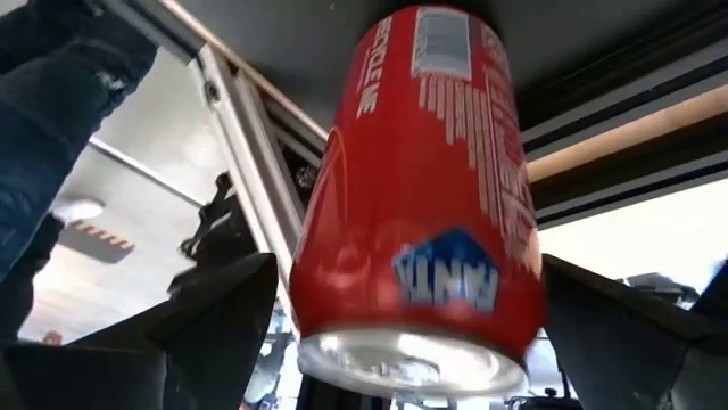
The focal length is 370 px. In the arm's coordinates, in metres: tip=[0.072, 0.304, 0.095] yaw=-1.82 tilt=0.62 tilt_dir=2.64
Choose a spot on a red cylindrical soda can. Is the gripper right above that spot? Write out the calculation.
Red cylindrical soda can: pixel (427, 194)
Spot straight below the gripper: (405, 271)
Gap right in the image: about 0.002 m
Gap up in the image: about 0.034 m
Image right, in the arm's axes = (cos(yaw), sin(yaw)) = (cos(-1.82), sin(-1.82)) = (-0.247, -0.969)
Image up, in the arm's axes = (-sin(yaw), cos(yaw)) = (0.969, -0.247)
Move = gap right * image right + gap up * image up = 0.002 * (-0.247, -0.969) + 0.034 * (0.969, -0.247) = (0.032, -0.010) m
New position = tip + move = (0.072, 0.304) + (0.032, -0.010) = (0.104, 0.294) m
Distance to move = sqrt(0.032^2 + (-0.010)^2) = 0.034 m
Lined up (within 0.02 m)? 0.034 >= 0.02, so no
